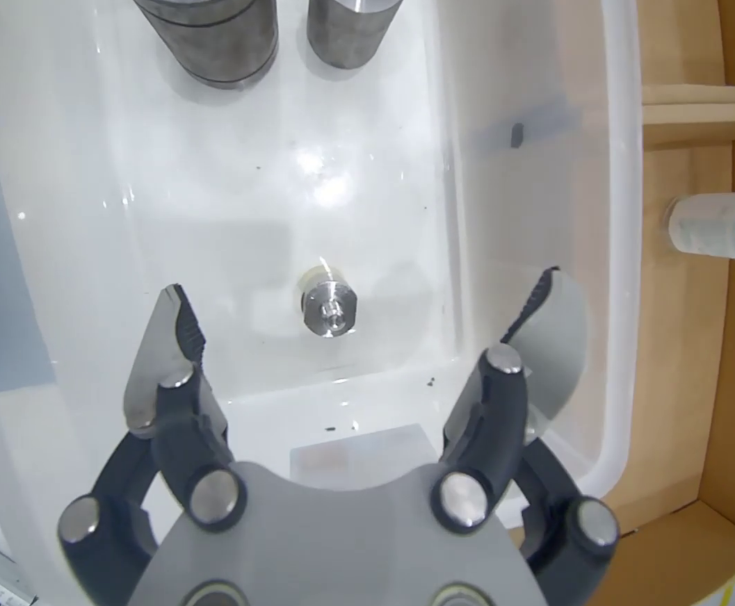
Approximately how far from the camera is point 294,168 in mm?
166

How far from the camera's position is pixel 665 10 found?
7.14 inches

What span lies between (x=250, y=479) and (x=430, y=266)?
15.3 centimetres

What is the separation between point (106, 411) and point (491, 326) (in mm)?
213

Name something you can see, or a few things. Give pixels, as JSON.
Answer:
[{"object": "clear bin", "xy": [606, 207]}]

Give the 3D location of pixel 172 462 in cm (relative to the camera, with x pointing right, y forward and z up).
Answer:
(-4.1, 6.9, -3.3)

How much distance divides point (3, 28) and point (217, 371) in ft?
0.640

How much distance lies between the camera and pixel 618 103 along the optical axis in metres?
0.090

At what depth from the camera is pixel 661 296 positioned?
0.234 metres

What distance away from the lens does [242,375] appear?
188 mm

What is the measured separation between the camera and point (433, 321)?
0.203 m

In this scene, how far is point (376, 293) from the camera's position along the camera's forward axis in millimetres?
192

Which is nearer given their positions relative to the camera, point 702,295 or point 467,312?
point 467,312

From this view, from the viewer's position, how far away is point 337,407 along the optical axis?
8.03 inches

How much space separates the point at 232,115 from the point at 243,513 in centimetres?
16.7

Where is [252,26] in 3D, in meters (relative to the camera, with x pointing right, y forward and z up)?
(-0.043, 0.110, 0.103)

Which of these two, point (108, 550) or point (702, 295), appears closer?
point (108, 550)

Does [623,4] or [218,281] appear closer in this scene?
[623,4]
